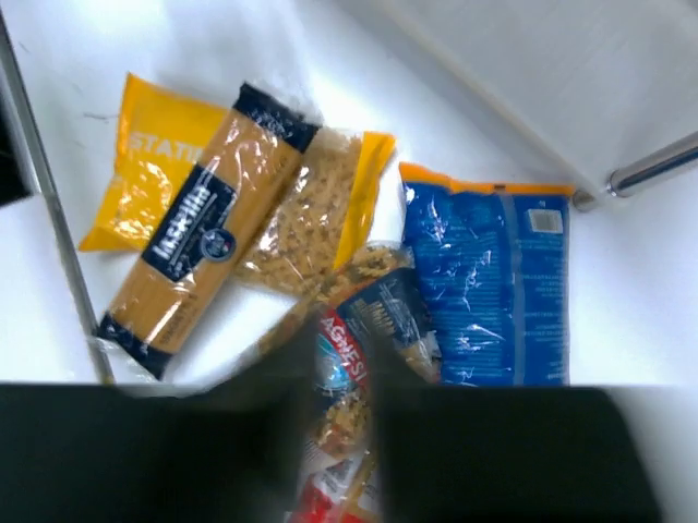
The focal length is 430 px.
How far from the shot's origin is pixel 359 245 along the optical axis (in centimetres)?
43.0

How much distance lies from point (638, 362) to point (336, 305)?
1.065 ft

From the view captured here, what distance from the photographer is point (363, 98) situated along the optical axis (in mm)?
471

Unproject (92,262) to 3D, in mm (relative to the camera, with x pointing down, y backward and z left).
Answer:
(4, -451, 283)

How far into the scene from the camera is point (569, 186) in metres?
0.45

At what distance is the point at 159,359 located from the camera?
0.09 m

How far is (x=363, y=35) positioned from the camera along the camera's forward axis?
47.9cm

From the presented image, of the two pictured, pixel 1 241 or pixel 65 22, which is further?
pixel 65 22

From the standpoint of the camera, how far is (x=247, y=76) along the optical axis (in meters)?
0.47

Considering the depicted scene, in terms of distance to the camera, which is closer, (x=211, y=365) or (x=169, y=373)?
(x=169, y=373)

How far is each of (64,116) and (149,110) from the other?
129mm

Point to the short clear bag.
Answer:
[344, 361]

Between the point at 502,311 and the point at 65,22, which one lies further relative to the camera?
the point at 65,22

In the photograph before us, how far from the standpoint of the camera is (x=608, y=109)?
404 mm

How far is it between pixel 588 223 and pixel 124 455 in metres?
0.48

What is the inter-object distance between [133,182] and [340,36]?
0.897 feet

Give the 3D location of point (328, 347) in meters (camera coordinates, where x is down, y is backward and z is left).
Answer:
(0.075, -0.364, 0.025)

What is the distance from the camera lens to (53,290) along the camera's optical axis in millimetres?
443
